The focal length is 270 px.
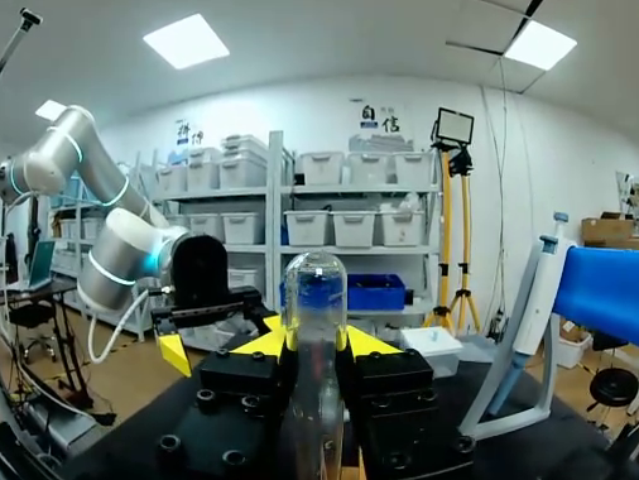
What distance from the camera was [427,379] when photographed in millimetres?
76

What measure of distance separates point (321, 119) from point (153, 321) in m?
2.453

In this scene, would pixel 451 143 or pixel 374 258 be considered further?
pixel 374 258

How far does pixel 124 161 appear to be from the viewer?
267.6 cm

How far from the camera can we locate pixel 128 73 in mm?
1805

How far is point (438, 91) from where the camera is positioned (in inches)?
86.02

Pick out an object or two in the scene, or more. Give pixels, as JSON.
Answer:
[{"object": "test tube", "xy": [317, 303]}]

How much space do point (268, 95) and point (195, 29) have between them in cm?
110.8

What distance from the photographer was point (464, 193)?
179.6cm

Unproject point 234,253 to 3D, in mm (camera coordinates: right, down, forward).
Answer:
(-793, 125, 2396)

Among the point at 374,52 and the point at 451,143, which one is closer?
the point at 451,143

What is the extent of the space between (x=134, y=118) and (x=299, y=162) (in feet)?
8.376

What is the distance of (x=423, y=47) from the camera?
1.728 meters

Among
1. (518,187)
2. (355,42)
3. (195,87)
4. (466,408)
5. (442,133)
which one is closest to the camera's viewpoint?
(466,408)

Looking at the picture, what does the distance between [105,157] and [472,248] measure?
2574 mm

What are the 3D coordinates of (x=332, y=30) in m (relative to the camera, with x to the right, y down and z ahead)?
(0.108, -1.663, 1.646)

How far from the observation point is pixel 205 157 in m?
1.936

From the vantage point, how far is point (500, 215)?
2.111m
